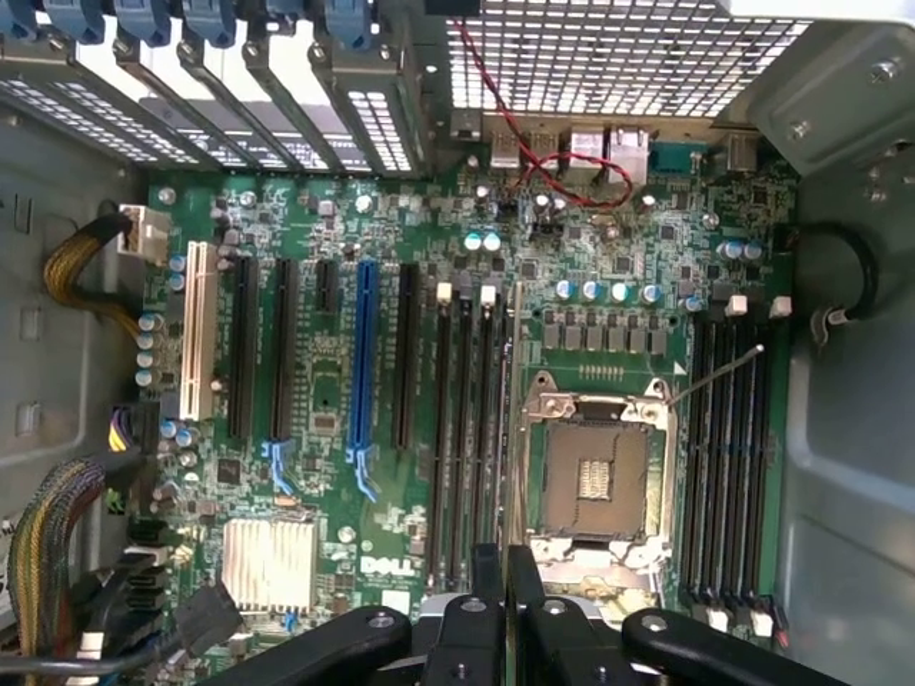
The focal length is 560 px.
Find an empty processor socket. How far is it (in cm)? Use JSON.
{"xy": [601, 472], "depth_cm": 27.6}
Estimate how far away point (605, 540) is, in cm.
27.6
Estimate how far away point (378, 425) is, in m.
0.28
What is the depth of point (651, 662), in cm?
9.6
